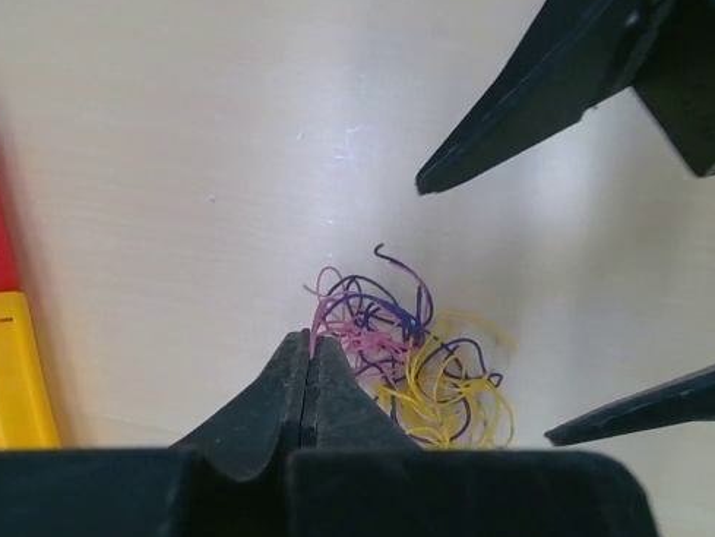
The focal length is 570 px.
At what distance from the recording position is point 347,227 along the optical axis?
33.7cm

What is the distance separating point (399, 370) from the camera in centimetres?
32.2

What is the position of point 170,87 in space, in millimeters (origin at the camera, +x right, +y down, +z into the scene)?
(-116, -112, 351)

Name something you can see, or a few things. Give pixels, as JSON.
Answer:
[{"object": "cables", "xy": [420, 362]}]

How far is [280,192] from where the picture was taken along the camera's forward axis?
34.1 centimetres

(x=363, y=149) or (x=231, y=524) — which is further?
(x=363, y=149)

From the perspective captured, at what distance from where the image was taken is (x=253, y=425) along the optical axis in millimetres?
86

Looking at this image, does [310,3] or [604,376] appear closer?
[604,376]

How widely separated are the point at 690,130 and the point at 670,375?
0.631 feet

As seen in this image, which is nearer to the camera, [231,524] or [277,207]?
[231,524]

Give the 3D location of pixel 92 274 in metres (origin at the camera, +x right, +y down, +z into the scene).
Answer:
(-0.159, 0.004, 0.337)

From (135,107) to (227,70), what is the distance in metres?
0.061

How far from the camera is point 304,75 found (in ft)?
1.148

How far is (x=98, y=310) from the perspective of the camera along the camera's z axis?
1.095 feet

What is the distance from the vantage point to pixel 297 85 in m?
0.349

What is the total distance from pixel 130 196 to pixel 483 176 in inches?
8.32

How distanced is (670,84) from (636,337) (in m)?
0.188

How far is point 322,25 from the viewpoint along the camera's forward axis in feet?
1.160
